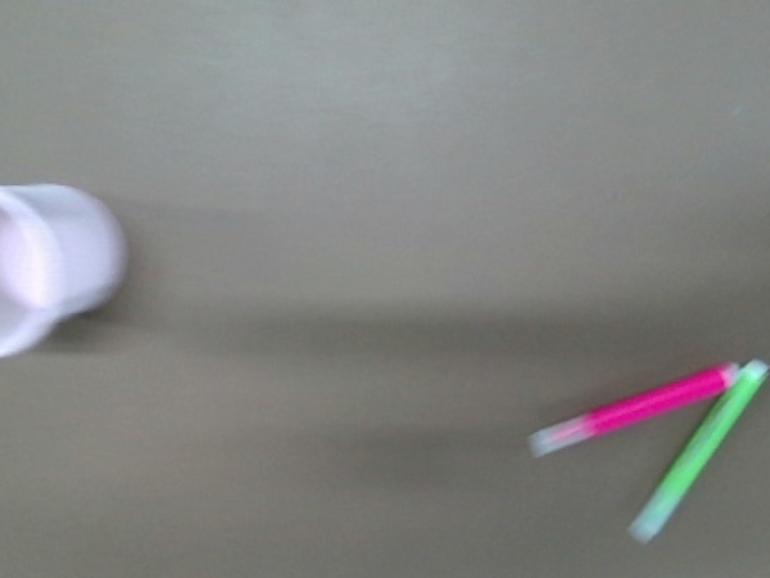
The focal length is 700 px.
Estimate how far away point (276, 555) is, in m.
0.480
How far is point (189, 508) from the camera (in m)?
0.474
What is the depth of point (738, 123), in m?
0.406
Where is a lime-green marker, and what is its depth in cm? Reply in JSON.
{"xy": [734, 400], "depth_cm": 43.5}
